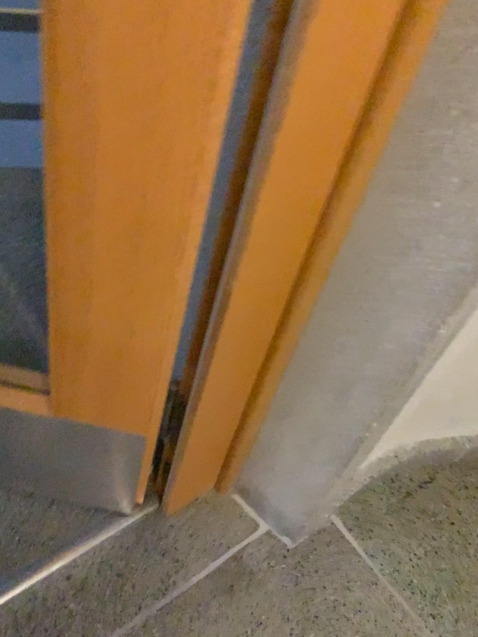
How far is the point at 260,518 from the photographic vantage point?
1346 mm

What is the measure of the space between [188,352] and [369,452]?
13.4 inches

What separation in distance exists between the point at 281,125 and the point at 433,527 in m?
1.08

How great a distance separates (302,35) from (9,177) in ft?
4.78

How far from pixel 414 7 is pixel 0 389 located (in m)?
0.82

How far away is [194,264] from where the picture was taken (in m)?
0.90

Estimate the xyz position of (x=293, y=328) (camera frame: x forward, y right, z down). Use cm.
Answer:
(96, 8, 1)

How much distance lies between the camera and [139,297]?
81cm

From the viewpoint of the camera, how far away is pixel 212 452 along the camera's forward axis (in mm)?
1211

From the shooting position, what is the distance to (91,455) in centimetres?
114

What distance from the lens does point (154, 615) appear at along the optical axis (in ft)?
3.90

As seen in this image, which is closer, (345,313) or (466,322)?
(345,313)

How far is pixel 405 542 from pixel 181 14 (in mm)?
1185

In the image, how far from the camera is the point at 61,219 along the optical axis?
727 mm

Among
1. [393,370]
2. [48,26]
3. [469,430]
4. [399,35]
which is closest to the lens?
[48,26]

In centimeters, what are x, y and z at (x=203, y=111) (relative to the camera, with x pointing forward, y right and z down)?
(61, -3, -20)

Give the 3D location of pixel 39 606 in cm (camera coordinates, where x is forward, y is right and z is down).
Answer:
(116, -35, 51)

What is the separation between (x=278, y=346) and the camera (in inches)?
39.3

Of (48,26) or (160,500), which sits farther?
(160,500)

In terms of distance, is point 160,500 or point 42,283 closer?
point 160,500

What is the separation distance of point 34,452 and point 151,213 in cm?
65

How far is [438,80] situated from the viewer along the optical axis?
0.62 metres

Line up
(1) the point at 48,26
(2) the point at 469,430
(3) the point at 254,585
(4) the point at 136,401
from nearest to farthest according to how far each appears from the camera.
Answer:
(1) the point at 48,26 < (4) the point at 136,401 < (3) the point at 254,585 < (2) the point at 469,430
